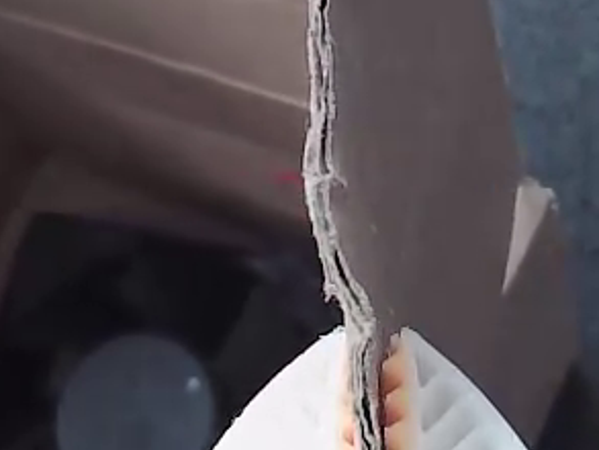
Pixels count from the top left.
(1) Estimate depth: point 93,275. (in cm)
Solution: About 30.0 centimetres from the camera.
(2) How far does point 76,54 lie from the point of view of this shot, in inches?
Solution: It's 9.8 inches away.
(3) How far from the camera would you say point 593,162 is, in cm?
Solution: Point 593,162 sits about 28.0 centimetres away.
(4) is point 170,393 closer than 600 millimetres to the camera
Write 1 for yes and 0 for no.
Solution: 1
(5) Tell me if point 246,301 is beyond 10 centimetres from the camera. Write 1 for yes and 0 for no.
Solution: 1
